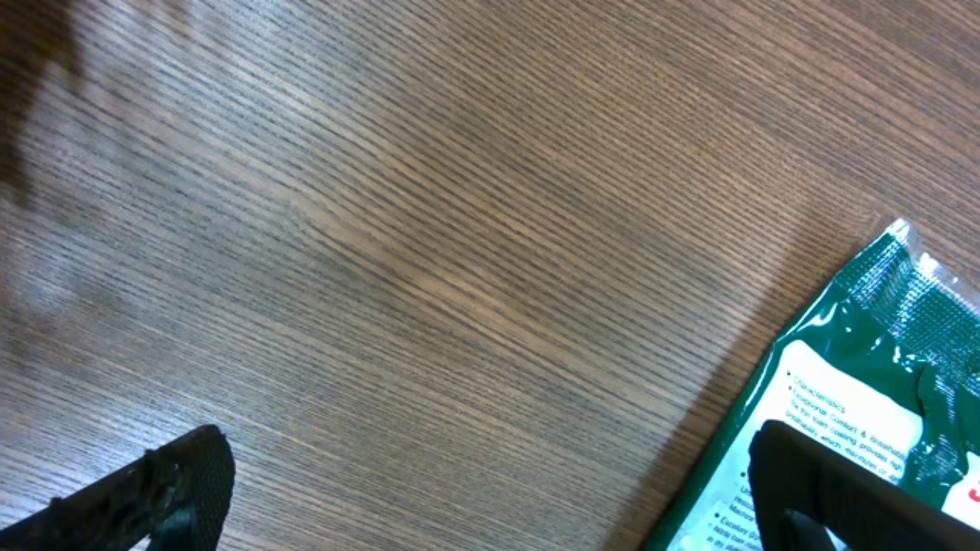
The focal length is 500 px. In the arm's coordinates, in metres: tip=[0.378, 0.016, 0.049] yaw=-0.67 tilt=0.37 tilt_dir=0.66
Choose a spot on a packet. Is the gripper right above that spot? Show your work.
Packet: at (865, 377)
Going straight down, the gripper lands at: (470, 366)
Gap right in the image ≈ 0.135 m
Gap up in the image ≈ -0.006 m
Image right, in the arm's axes = (cos(yaw), sin(yaw)) = (cos(-0.67), sin(-0.67)) = (0.784, -0.621)
Image up, in the arm's axes = (-sin(yaw), cos(yaw)) = (0.621, 0.784)
Move = gap right · image right + gap up · image up = 0.135 · (0.784, -0.621) + (-0.006) · (0.621, 0.784) = (0.102, -0.089) m
Target = tip + move = (0.378, 0.016) + (0.102, -0.089) = (0.480, -0.073) m
Distance to move = √(0.102² + (-0.089)²) = 0.135 m
Lined up (within 0.02 m)? 0.135 ≥ 0.02, so no
